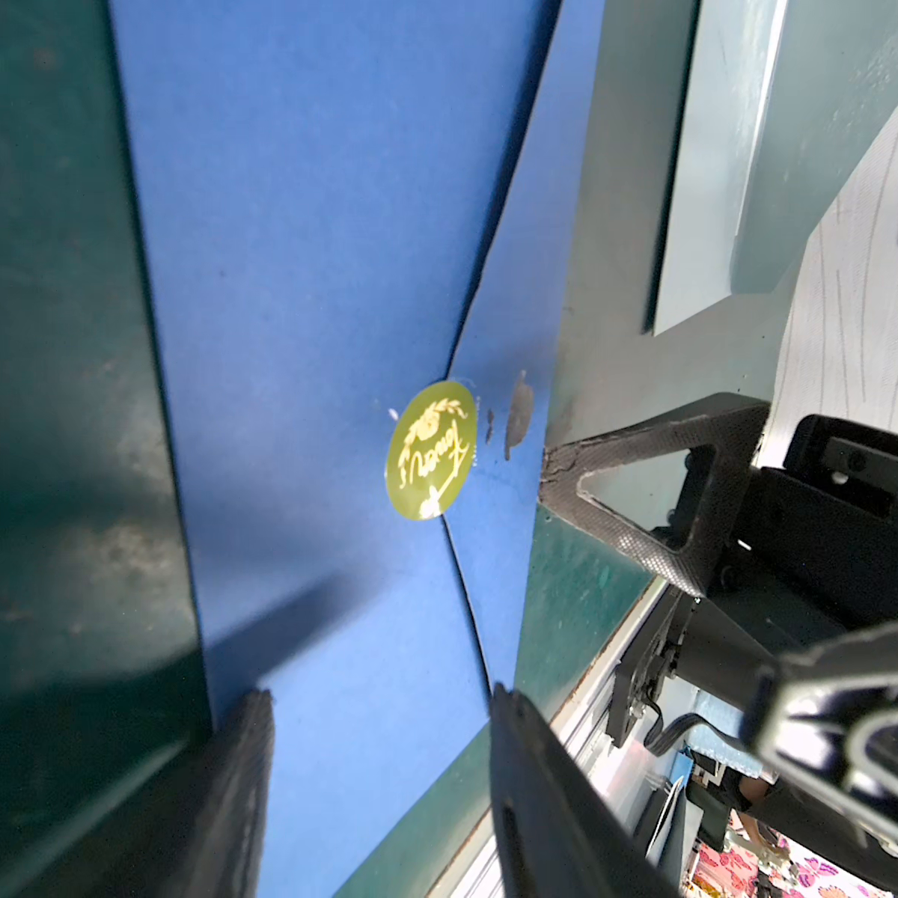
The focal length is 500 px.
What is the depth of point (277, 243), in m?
0.073
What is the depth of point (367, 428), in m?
0.096
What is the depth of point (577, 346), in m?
0.153
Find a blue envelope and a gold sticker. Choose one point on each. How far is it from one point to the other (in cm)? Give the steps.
Blue envelope: pixel (355, 141), depth ~ 7.8 cm
Gold sticker: pixel (435, 435), depth ~ 11.3 cm
Offset in the image plane ~ 4.5 cm
Depth offset = 11.3 - 7.8 = 3.5 cm
Straight-line distance = sqrt(offset in the image plane**2 + depth offset**2) = sqrt(4.5**2 + 3.5**2) = 5.7 cm
